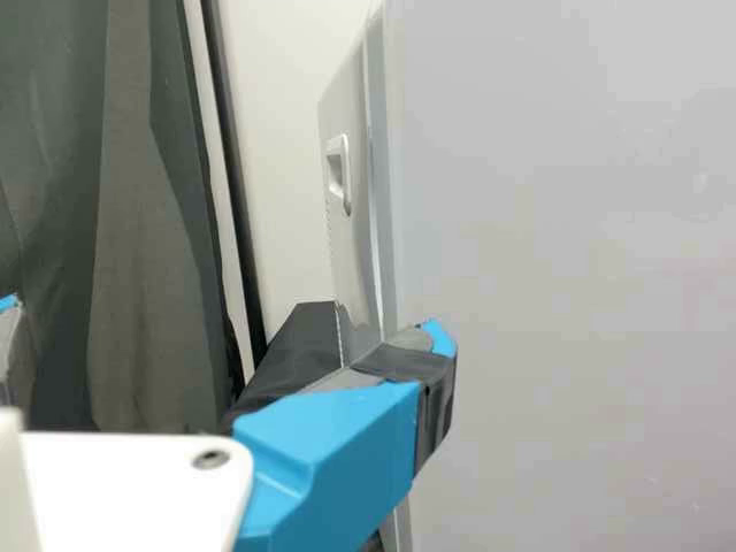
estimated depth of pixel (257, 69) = 57 cm
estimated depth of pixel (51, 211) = 63 cm
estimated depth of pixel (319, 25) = 55 cm
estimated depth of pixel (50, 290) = 66 cm
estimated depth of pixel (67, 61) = 58 cm
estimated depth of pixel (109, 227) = 61 cm
